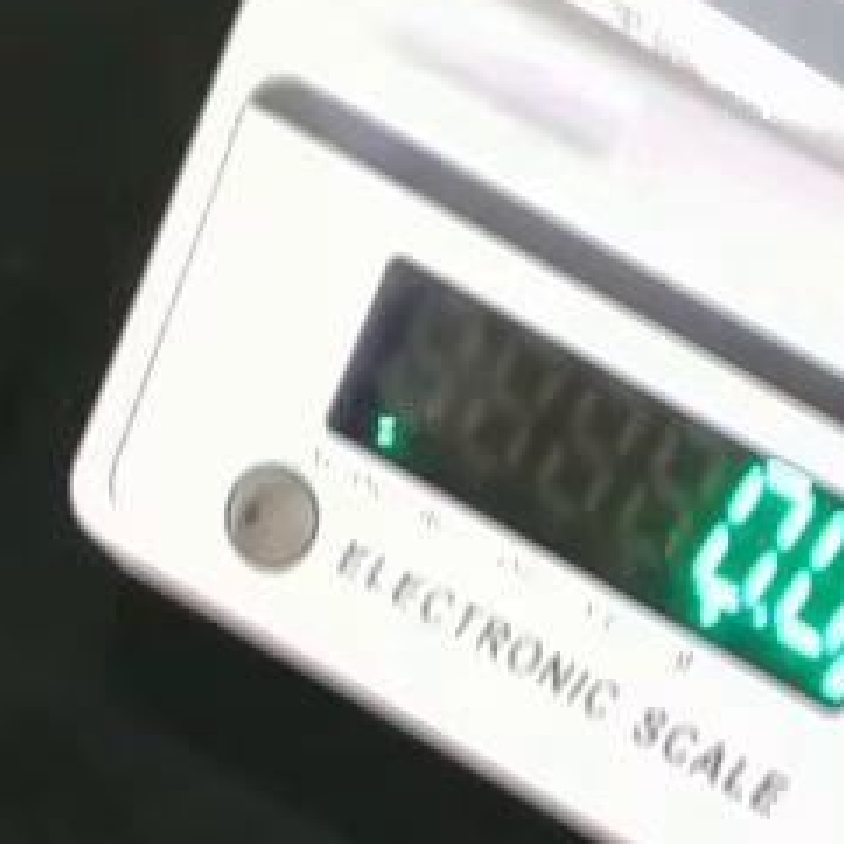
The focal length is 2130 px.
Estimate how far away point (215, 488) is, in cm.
28.3
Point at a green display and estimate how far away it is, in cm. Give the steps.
Location: (684, 520)
Endpoints: (576, 566), (664, 403)
Apparent span = √((664 - 576)² + (566 - 403)²) = 185 px
Real span ≈ 2.4 cm
Distance = focal length × real span / apparent span = 2130 × 2.4 / 185 = 27.6 cm
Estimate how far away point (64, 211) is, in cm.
32.3
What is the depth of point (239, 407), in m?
0.280
